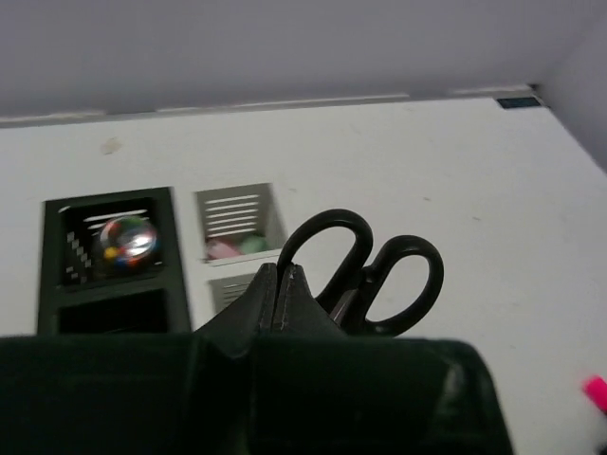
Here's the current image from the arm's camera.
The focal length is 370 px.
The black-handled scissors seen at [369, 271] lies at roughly 0.152m from the camera.
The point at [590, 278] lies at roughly 0.542m from the camera.
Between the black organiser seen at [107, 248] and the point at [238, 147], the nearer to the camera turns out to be the black organiser seen at [107, 248].
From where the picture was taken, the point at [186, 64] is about 0.554m away.
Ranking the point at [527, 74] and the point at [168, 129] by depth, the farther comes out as the point at [527, 74].
